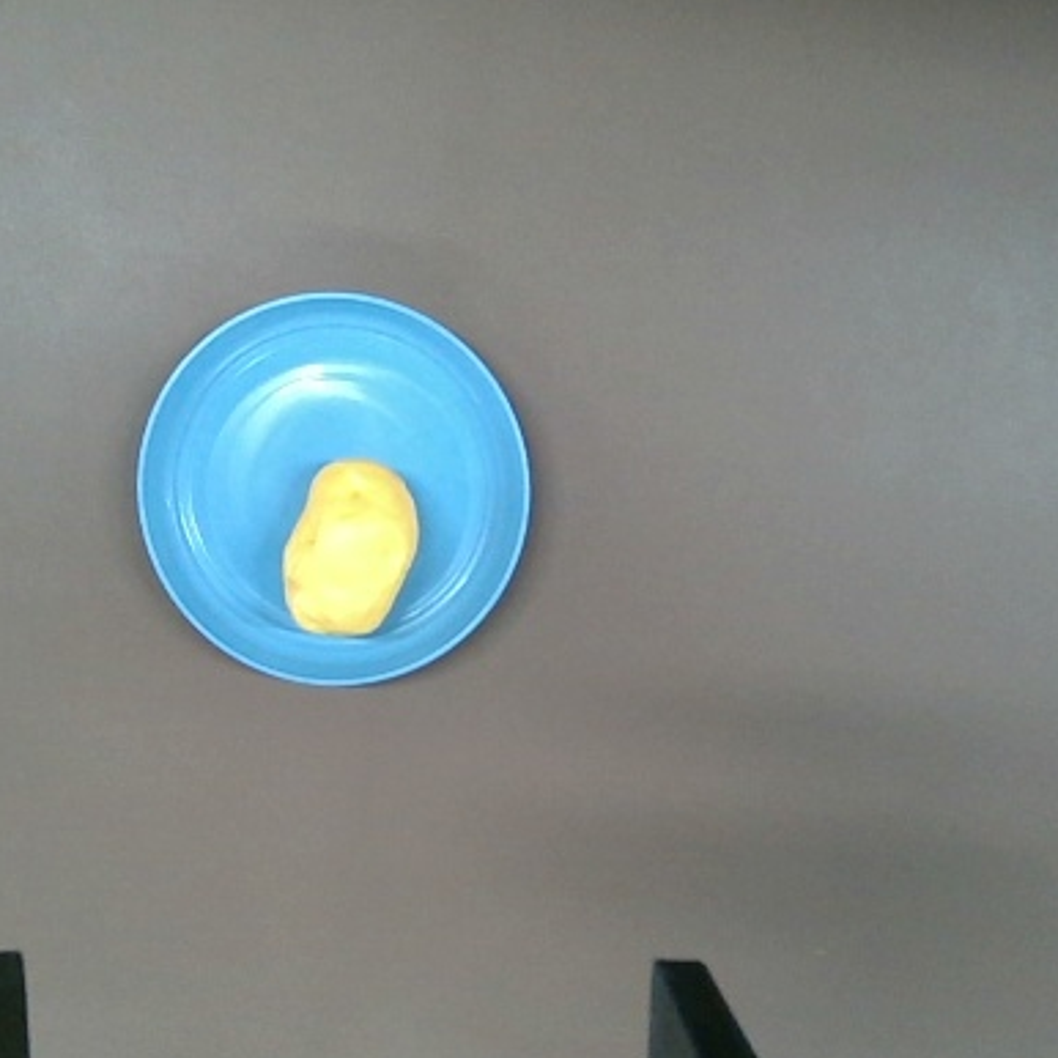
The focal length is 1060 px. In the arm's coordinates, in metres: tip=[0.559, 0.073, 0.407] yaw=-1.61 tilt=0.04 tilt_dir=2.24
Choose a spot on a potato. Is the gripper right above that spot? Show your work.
Potato: at (352, 549)
Where the gripper would land: (413, 601)
Gap right in the picture: about -0.028 m
Gap up in the picture: about 0.031 m
Picture right, in the arm's axes = (cos(yaw), sin(yaw)) = (cos(-1.61), sin(-1.61)) = (-0.039, -0.999)
Picture up, in the arm's axes = (-sin(yaw), cos(yaw)) = (0.999, -0.039)
Move = gap right * picture right + gap up * picture up = -0.028 * (-0.039, -0.999) + 0.031 * (0.999, -0.039) = (0.032, 0.027) m
Goal = tip + move = (0.559, 0.073) + (0.032, 0.027) = (0.591, 0.100) m
Length of the move = sqrt(0.032^2 + 0.027^2) = 0.042 m
Lined up (within 0.02 m)? 0.042 >= 0.02, so no
